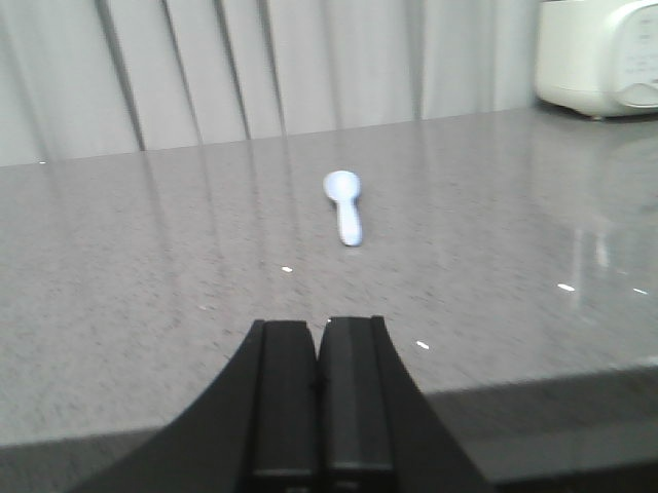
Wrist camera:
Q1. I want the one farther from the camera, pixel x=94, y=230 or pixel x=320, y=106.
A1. Pixel x=320, y=106

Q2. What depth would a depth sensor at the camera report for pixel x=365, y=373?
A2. 9.2 cm

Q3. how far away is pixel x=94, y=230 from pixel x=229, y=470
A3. 54.0 cm

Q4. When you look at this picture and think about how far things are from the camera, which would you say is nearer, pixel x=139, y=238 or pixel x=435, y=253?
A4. Pixel x=435, y=253

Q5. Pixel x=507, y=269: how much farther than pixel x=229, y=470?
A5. 32.1 cm

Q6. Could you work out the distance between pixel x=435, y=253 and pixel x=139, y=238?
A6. 29.5 cm

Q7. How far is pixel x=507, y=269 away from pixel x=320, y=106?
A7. 54.4 cm

